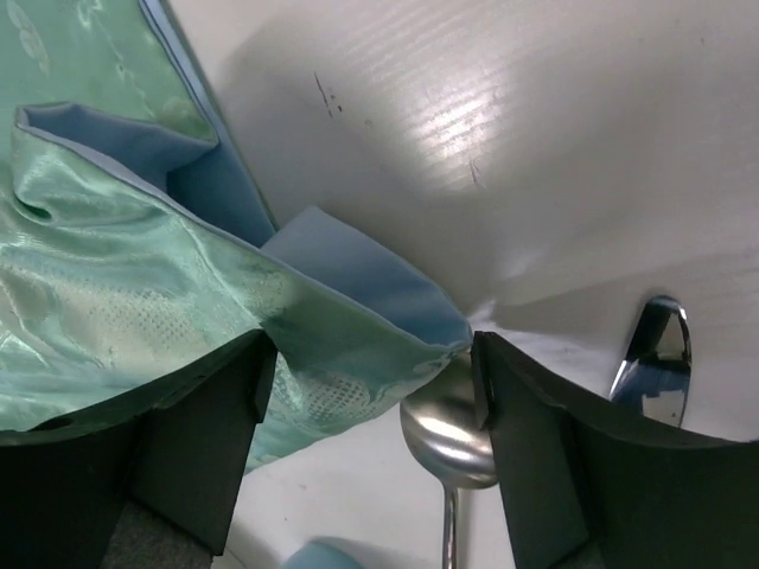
left or right the cloth @ (x=144, y=255): left
the cloth @ (x=144, y=255) distance from viewpoint: 14 cm
